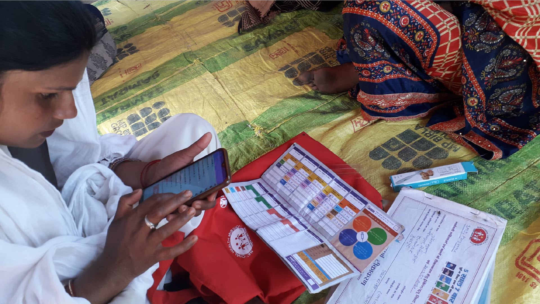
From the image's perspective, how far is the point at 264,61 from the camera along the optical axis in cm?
141

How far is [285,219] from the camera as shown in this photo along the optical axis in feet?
2.70

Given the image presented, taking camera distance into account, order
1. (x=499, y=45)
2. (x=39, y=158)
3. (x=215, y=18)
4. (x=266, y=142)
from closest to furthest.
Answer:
(x=39, y=158) < (x=499, y=45) < (x=266, y=142) < (x=215, y=18)

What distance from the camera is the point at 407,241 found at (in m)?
0.78

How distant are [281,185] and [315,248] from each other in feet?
0.70

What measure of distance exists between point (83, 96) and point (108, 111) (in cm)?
61

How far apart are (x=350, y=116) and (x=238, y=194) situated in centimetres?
51

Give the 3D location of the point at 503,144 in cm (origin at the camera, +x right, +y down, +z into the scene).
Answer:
(63, -2, 95)

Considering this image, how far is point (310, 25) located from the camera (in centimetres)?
153

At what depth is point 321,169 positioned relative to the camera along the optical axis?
909 mm

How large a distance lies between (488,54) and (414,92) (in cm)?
23

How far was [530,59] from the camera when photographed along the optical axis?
0.85 meters

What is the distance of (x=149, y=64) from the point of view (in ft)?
4.83

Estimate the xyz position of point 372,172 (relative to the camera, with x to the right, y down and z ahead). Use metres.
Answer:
(0.29, 0.06, 0.99)

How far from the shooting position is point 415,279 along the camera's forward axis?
715 mm

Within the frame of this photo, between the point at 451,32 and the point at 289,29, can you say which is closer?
the point at 451,32

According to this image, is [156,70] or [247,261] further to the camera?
[156,70]

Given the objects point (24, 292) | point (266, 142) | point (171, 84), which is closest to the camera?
point (24, 292)

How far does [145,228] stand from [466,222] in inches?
27.0

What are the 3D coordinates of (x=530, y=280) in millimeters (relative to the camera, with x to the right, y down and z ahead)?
(529, 261, 713)

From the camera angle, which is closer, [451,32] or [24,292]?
[24,292]

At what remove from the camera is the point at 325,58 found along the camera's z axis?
1385 millimetres

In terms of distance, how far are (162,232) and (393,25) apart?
794 mm
